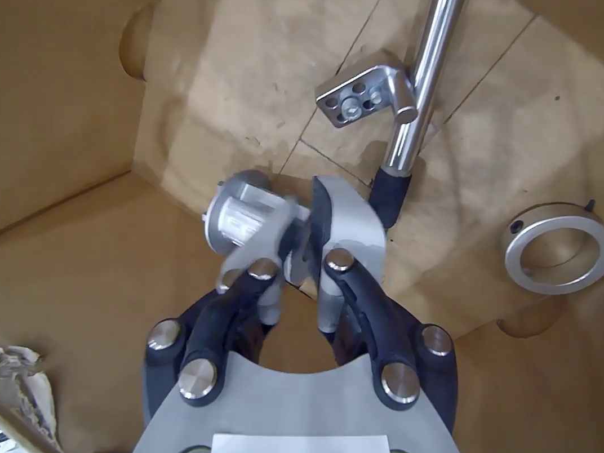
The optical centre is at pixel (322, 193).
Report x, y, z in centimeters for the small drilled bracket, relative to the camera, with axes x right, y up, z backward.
[2.7, 5.3, -12.6]

